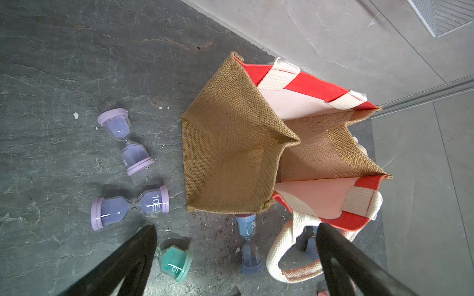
| required lateral move for the blue hourglass near x=251, y=258 | right |
| Up/down (gripper camera) from the gripper's centerline to the teal hourglass near x=174, y=262 | down |
| tool tip to the teal hourglass near x=174, y=262 along axis (centimetres) | 9.3 |
| vertical end effector jog to the blue hourglass near x=251, y=258 in wrist frame (centimetres) | down 25.6 |
| the teal hourglass near x=174, y=262 horizontal side vs hand | left |
